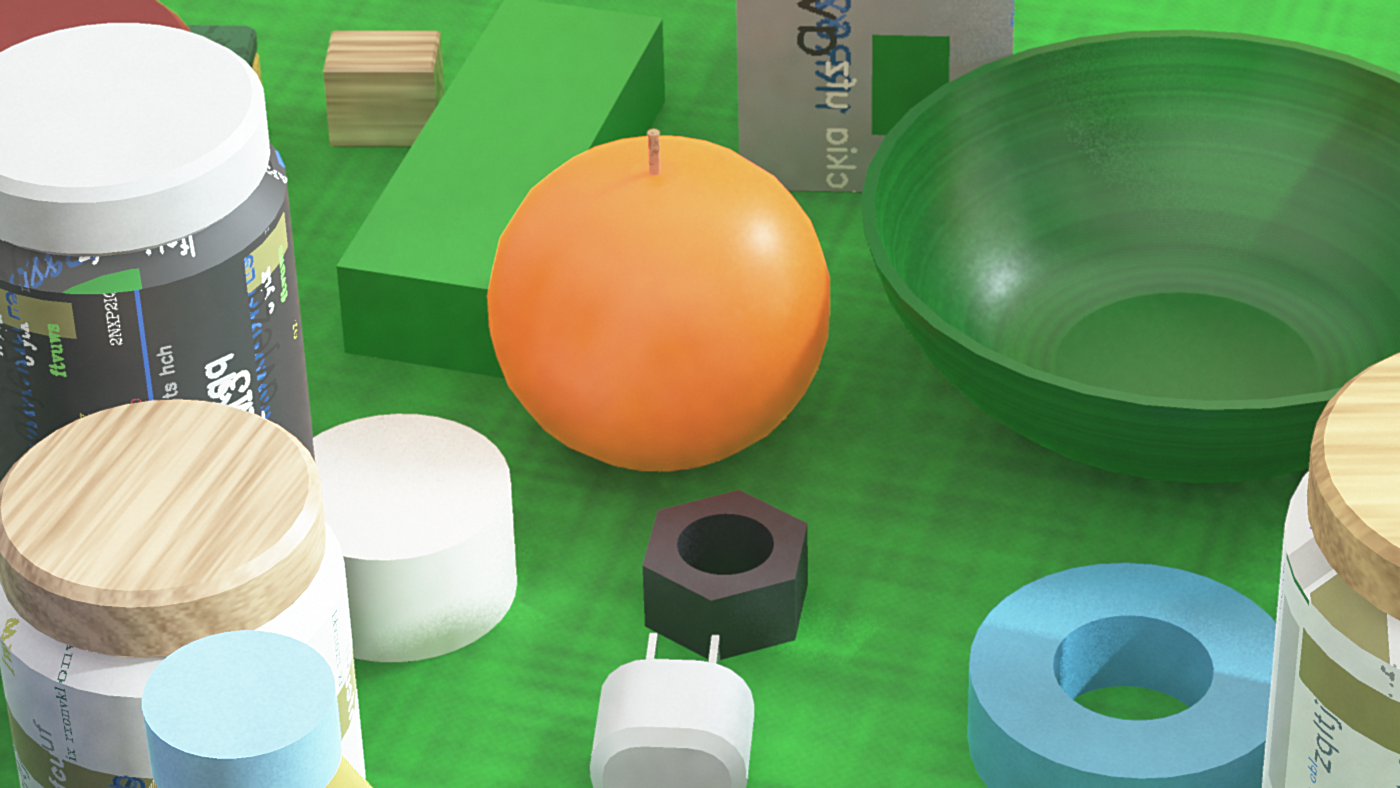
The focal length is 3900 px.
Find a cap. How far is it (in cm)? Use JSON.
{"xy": [418, 533], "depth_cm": 80.3}
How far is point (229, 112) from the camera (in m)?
0.709
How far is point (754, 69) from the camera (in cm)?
92.9
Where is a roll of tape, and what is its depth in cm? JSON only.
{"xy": [1121, 646], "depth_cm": 79.6}
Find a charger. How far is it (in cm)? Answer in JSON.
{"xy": [673, 725], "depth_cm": 75.9}
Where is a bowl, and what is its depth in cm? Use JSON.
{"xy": [1149, 244], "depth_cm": 91.5}
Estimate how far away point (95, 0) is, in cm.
82.5
